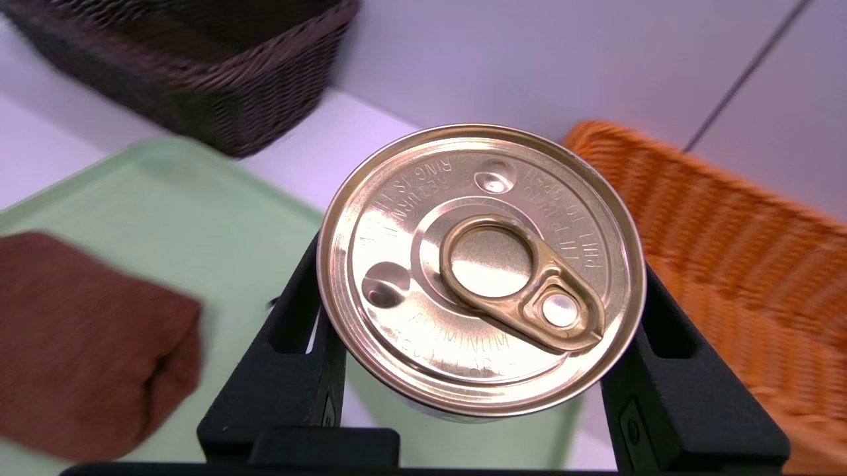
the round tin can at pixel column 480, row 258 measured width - 7 cm.
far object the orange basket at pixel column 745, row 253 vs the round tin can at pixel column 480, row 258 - The orange basket.
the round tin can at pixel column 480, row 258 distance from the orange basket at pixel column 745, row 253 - 34 cm.
